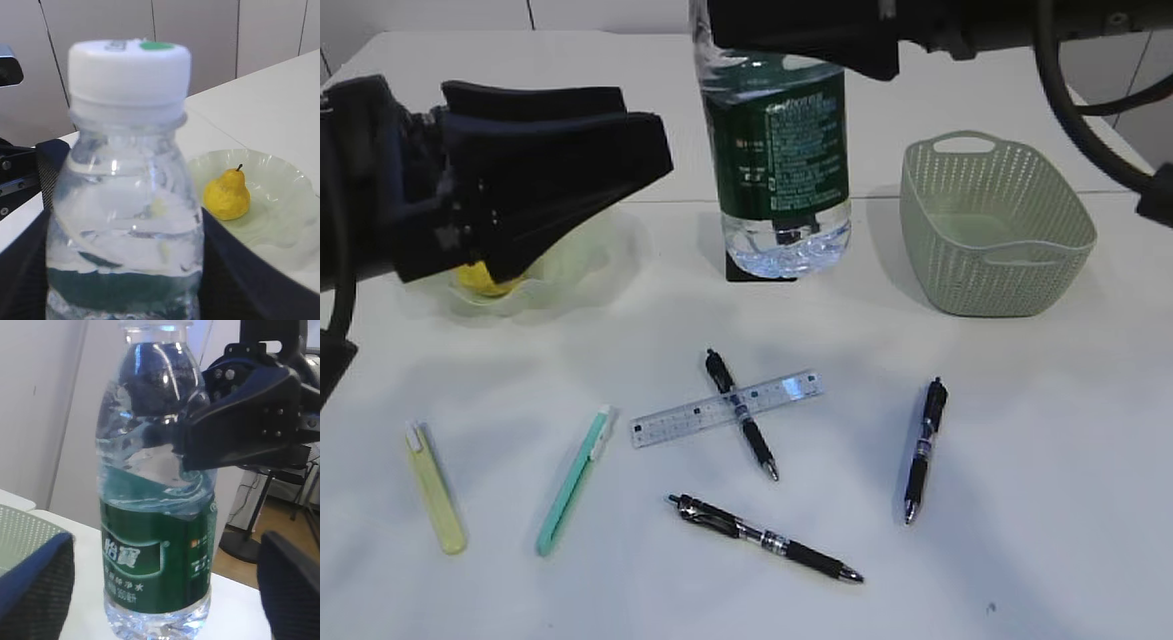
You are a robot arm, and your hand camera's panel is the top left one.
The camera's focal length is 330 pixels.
Confirm or deny: the pear at (226,194) is wider than 200 mm. Return a boolean.
false
How far is the plate at (270,200) located from the pear at (226,194)?
Estimated: 106 mm.
